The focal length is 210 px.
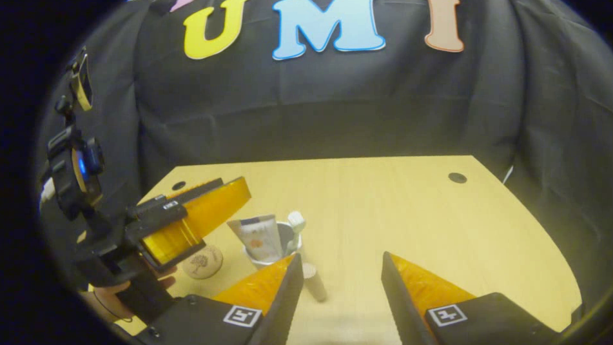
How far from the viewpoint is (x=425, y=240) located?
0.287m

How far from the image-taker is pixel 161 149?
841mm

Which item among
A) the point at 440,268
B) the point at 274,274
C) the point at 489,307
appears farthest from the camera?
the point at 440,268

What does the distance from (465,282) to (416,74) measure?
583 millimetres

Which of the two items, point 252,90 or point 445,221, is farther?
point 252,90

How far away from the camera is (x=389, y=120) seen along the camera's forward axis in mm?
571

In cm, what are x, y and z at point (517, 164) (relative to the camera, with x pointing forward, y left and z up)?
(46.7, -72.4, 5.9)

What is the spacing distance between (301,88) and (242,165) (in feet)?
1.023

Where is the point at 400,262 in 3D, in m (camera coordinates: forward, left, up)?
(0.112, -0.057, -0.063)

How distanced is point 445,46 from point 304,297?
2.428ft

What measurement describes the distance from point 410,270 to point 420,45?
0.636 m

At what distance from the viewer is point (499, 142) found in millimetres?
491

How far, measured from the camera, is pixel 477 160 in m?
0.550

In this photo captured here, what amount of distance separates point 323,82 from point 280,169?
0.305 m

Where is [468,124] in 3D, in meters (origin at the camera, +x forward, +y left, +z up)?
(0.506, -0.493, 0.190)

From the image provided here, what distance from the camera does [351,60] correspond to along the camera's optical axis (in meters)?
0.512

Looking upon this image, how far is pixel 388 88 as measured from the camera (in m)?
0.526

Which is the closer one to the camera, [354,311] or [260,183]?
[354,311]

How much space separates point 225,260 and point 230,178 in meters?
0.306

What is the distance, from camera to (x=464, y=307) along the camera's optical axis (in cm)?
5.1

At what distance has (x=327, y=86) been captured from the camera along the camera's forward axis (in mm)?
565

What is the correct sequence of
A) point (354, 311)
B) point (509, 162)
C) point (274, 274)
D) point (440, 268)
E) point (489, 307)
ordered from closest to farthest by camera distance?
point (489, 307), point (274, 274), point (354, 311), point (440, 268), point (509, 162)

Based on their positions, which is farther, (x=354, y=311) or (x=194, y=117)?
(x=194, y=117)
